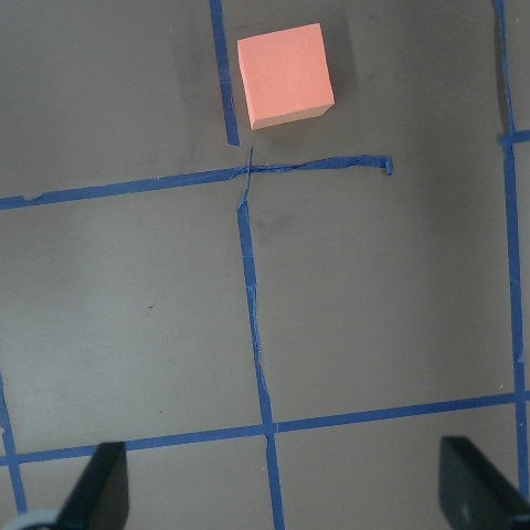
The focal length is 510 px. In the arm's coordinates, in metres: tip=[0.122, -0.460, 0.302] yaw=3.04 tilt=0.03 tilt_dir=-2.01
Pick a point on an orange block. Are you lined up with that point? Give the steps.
Orange block: at (282, 63)
Spot straight below the gripper: (254, 306)
Gap right in the picture ≈ 0.022 m
Gap up in the picture ≈ 0.190 m
Picture right, in the arm's axes = (cos(yaw), sin(yaw)) = (cos(3.04), sin(3.04)) = (-0.995, 0.101)
Picture up, in the arm's axes = (-sin(yaw), cos(yaw)) = (-0.101, -0.995)
Move = gap right × picture right + gap up × picture up = 0.022 × (-0.995, 0.101) + 0.190 × (-0.101, -0.995) = (-0.041, -0.187) m
Target = tip + move = (0.122, -0.460) + (-0.041, -0.187) = (0.081, -0.647) m
Distance to move = √((-0.041)² + (-0.187)²) = 0.191 m
Lined up (within 0.02 m)? 0.191 ≥ 0.02, so no
